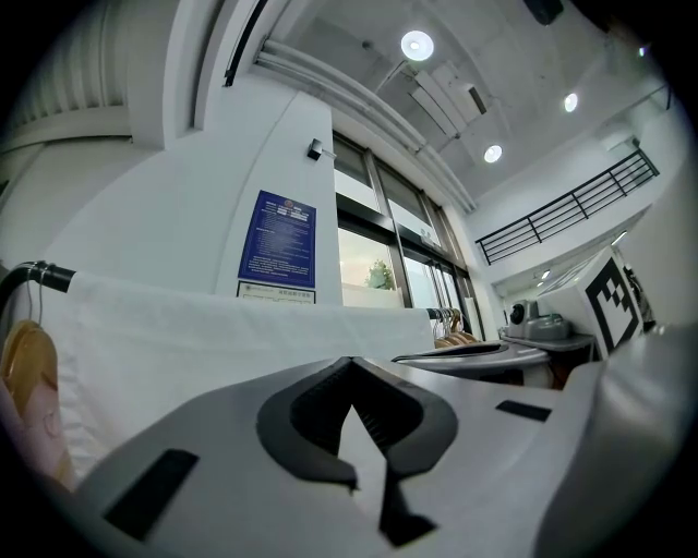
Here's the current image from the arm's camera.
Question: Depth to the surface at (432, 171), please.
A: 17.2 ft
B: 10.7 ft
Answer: B

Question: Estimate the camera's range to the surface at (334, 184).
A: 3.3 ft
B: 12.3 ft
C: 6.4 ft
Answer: A

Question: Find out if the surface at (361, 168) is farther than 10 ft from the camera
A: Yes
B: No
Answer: B

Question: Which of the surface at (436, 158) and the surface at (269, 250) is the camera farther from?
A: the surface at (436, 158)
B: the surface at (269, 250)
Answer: A

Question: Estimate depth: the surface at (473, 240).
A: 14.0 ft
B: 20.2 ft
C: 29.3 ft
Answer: A

